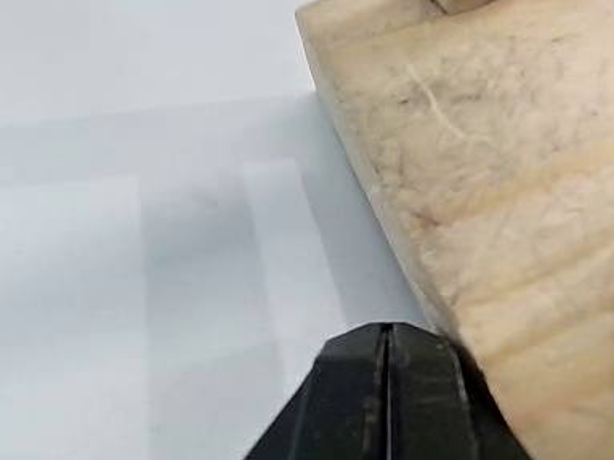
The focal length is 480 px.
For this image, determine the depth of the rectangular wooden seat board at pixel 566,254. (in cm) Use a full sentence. The range from the camera to the rectangular wooden seat board at pixel 566,254 is 7.7 cm.
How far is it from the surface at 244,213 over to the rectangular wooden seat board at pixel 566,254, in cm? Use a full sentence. The vector from the surface at 244,213 to the rectangular wooden seat board at pixel 566,254 has a length of 8.9 cm.
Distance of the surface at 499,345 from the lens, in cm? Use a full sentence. The image puts the surface at 499,345 at a depth of 7.1 cm.
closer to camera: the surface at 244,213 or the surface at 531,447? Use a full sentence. Comparing the surface at 244,213 and the surface at 531,447, the smaller distance from the camera belongs to the surface at 531,447.
